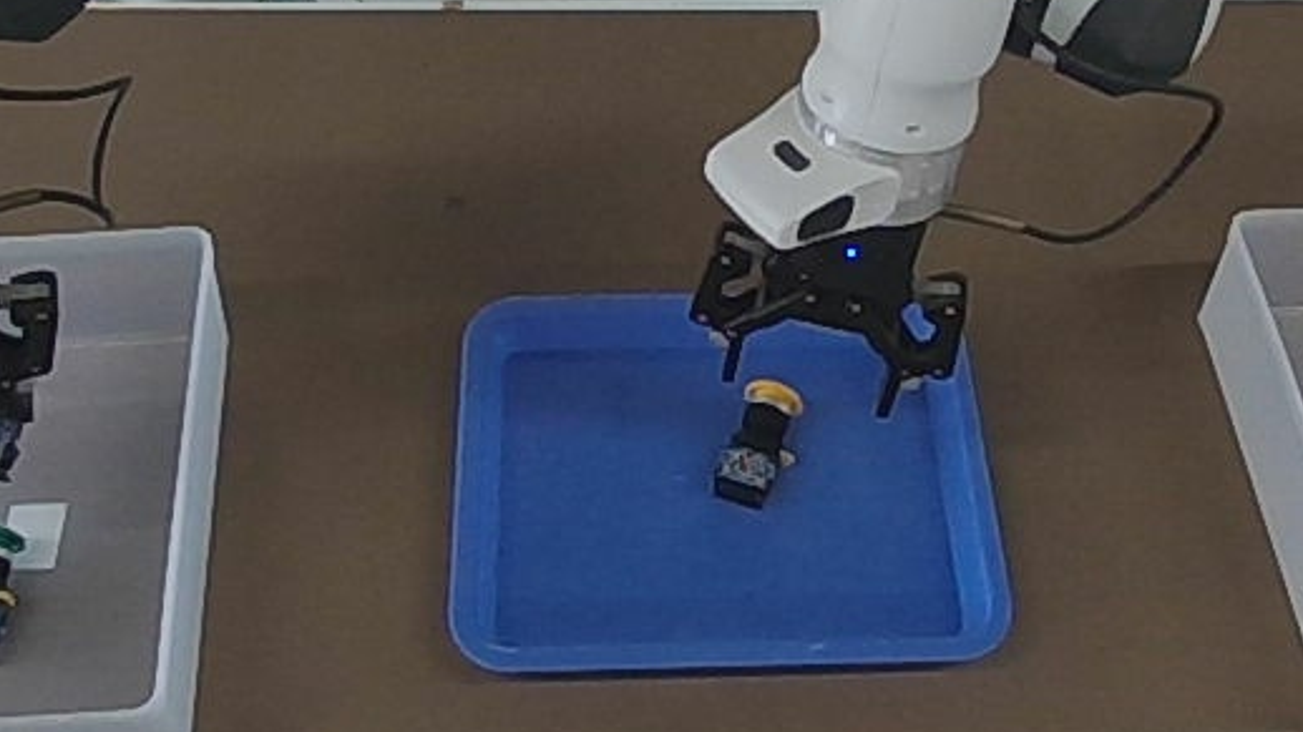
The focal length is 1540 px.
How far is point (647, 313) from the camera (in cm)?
104.1
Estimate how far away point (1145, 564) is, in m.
0.966
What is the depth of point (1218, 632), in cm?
93.9
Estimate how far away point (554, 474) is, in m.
0.991
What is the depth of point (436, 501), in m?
0.974
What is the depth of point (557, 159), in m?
1.148
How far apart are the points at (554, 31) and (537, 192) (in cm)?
16.9
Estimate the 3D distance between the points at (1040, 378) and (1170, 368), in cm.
9.0
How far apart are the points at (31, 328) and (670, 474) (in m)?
0.396
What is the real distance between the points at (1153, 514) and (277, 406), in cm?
57.2
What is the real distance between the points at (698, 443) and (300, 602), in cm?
26.8
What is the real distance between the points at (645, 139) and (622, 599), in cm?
38.0
